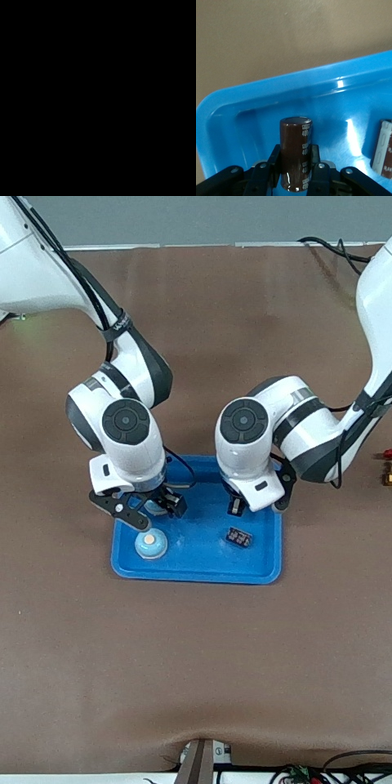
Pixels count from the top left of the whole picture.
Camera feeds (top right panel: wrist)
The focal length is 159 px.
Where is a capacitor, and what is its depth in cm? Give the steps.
Location: (295, 153)
Opposite edges: (280, 154), (311, 154)
Span in pixels = 311 - 280 = 31 px
Physical span ≈ 2.7 cm
Depth = focal length × physical span / span in pixels = 159 × 2.7 / 31 = 13.8 cm
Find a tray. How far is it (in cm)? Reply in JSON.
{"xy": [223, 118], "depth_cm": 14.3}
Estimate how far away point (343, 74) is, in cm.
12.1
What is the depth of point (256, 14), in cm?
15.2
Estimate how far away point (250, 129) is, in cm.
16.0
